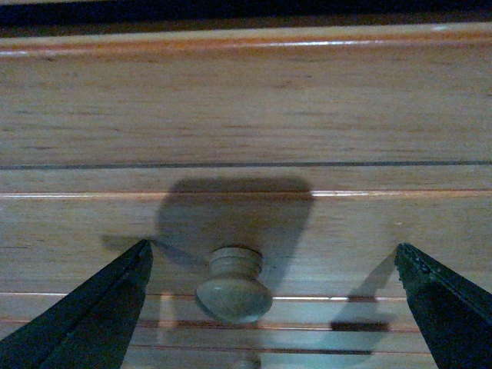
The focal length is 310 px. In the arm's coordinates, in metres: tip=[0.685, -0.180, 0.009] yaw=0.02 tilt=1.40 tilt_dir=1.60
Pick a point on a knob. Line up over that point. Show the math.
Knob: pixel (233, 290)
Where the gripper would land: (272, 253)
Error right in the image ~ -0.012 m
Error up in the image ~ -0.016 m
Image right, in the arm's axes = (cos(yaw), sin(yaw)) = (cos(0.02), sin(0.02)) = (1.000, 0.020)
Image up, in the arm's axes = (-sin(yaw), cos(yaw)) = (-0.020, 1.000)
Move = error right * image right + error up * image up = -0.012 * (1.000, 0.020) + (-0.016) * (-0.020, 1.000) = (-0.012, -0.016) m
Target = tip + move = (0.685, -0.180) + (-0.012, -0.016) = (0.673, -0.196) m
Length of the move = sqrt((-0.012)**2 + (-0.016)**2) = 0.02000 m
Lined up to begin with (within 0.02 m)? 0.02000 >= 0.02, so no
